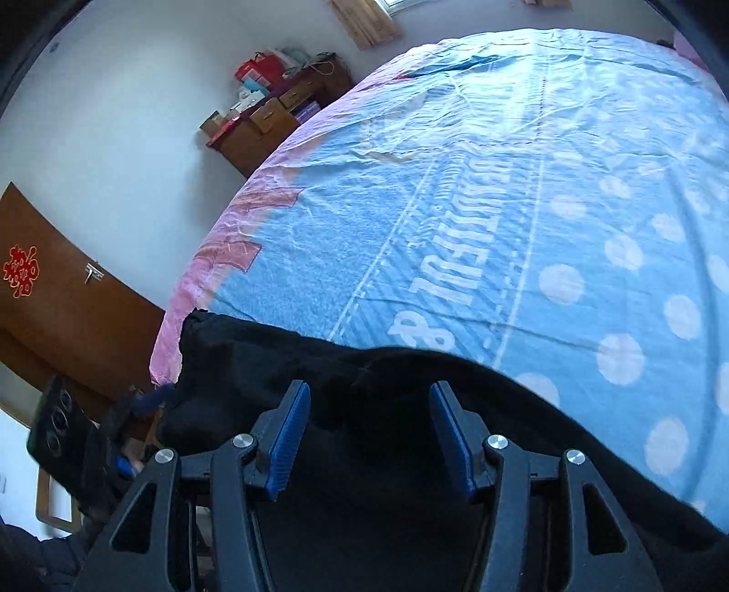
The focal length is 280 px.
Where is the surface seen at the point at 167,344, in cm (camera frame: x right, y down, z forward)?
(-36.9, 5.8, 42.1)

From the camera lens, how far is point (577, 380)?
10.8 centimetres

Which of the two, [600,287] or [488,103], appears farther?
[488,103]

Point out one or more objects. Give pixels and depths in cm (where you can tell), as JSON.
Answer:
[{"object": "blue sheet", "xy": [524, 206], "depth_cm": 17.5}, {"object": "brown door", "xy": [53, 295]}, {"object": "pants", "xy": [364, 455], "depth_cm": 13.5}, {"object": "red ornament", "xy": [21, 272]}]

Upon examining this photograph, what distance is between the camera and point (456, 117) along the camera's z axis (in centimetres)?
28.7

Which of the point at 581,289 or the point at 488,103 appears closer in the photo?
the point at 581,289

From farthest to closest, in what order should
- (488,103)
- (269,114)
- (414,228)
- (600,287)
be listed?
(269,114), (488,103), (414,228), (600,287)

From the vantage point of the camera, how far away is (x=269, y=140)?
1.478 meters

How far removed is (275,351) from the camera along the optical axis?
0.713 feet

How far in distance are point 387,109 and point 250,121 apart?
148.3 cm

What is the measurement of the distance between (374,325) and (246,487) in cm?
14.4

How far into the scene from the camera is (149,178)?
55.43 inches

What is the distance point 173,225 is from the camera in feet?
5.431

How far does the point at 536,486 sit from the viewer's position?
0.060m

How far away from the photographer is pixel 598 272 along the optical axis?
12.4cm

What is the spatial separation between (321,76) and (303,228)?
220.1 centimetres

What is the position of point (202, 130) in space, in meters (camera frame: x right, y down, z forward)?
(-1.286, -1.436, 1.563)

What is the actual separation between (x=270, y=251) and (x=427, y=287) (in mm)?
235
